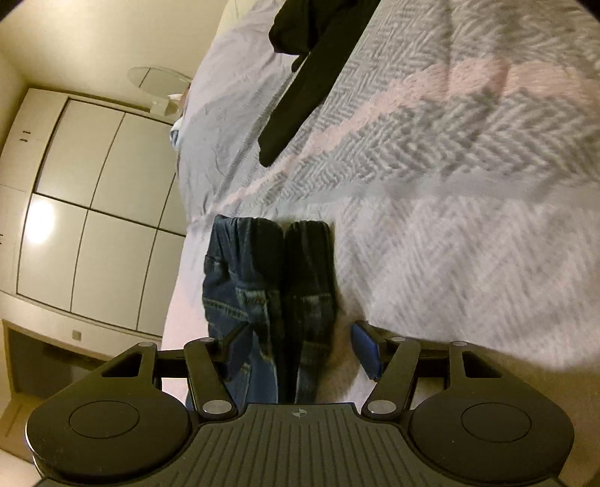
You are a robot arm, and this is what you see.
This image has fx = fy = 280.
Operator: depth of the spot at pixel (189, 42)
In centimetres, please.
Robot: 100.5 centimetres
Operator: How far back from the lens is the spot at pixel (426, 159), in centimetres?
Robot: 12.2 centimetres
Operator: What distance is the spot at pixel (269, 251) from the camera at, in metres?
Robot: 0.179 metres
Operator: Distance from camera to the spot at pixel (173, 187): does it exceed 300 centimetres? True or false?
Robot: False
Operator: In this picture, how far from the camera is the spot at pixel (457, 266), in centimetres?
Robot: 10.1 centimetres
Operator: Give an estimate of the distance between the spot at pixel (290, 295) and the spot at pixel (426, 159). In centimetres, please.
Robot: 11.3 centimetres
